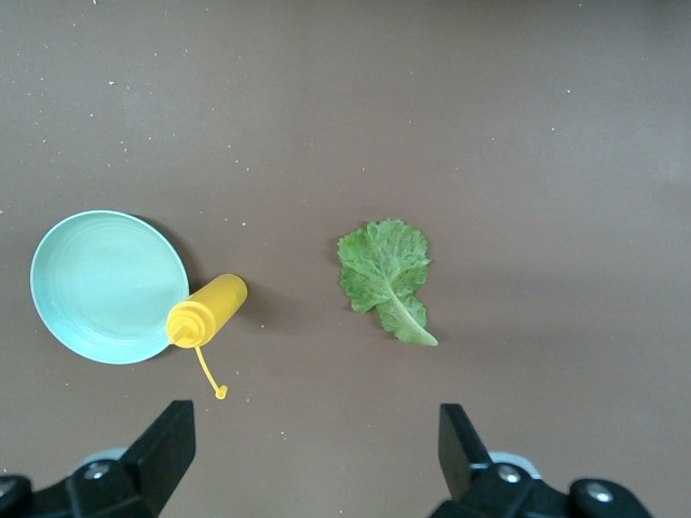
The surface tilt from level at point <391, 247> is 12 degrees.
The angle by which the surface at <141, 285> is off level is 2 degrees.
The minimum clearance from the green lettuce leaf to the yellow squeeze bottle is 11.7 cm.
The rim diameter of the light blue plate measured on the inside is 18.2 cm.
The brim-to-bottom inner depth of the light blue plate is 2.0 cm.
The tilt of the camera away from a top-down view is 11 degrees.
